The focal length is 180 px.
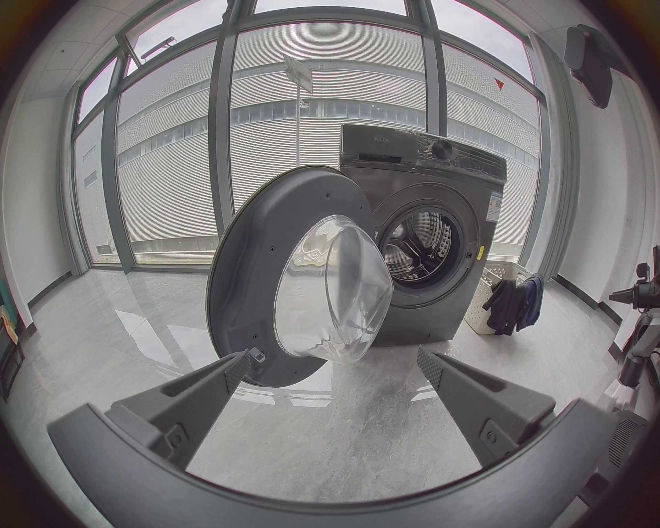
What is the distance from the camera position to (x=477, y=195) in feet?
1.513

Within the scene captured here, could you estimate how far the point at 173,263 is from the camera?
140.3 cm

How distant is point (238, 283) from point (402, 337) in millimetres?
741

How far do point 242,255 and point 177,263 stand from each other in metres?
1.831

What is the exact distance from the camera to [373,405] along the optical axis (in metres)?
0.517

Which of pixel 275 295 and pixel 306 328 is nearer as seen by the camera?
pixel 275 295

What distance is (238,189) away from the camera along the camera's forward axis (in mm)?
1182

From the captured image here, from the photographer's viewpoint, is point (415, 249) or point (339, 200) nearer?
point (339, 200)

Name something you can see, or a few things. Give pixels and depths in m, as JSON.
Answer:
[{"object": "door", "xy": [254, 275], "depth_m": 0.204}]

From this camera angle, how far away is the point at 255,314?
8.62 inches

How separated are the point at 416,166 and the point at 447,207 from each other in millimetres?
169

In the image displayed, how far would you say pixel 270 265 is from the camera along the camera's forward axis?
21.9cm

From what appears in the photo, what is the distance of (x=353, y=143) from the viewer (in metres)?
0.425

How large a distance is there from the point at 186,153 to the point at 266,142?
66.4cm

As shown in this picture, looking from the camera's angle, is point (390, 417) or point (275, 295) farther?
point (390, 417)

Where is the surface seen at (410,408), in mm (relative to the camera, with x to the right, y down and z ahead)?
(285, 512, 491)

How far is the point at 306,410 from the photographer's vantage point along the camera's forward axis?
0.501 m

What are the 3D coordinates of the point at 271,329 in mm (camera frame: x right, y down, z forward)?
(-85, 97, 247)
